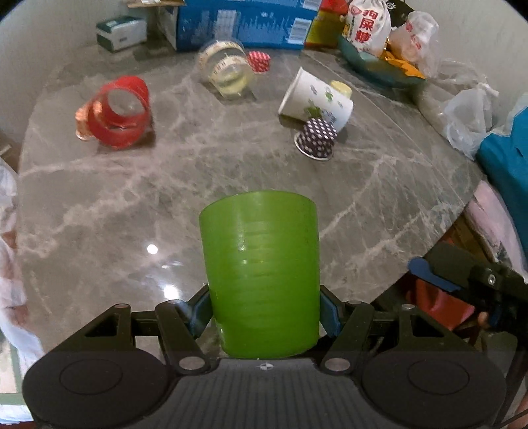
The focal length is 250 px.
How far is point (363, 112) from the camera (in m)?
0.371
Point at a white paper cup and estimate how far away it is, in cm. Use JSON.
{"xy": [309, 97], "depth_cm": 25.8}
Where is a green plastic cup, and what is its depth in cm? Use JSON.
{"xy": [259, 239], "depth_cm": 11.2}
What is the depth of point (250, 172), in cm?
24.4
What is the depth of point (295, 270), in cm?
11.4
